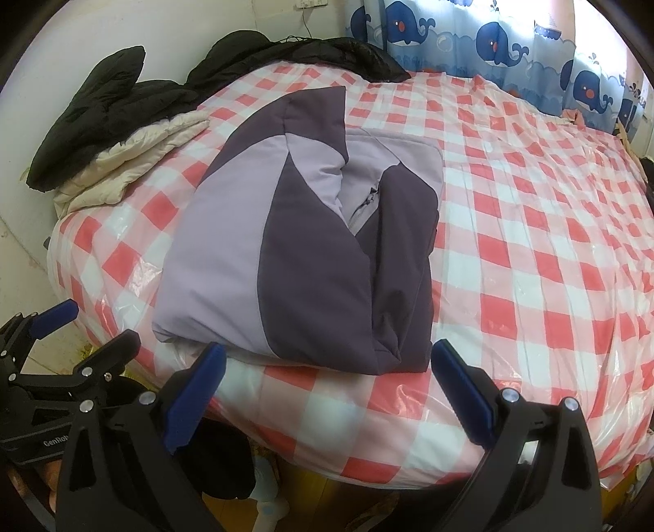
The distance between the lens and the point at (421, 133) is 0.586 metres.
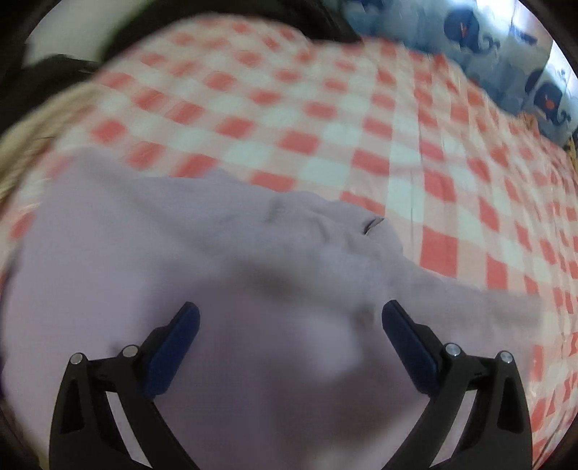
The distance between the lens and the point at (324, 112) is 0.307 metres.
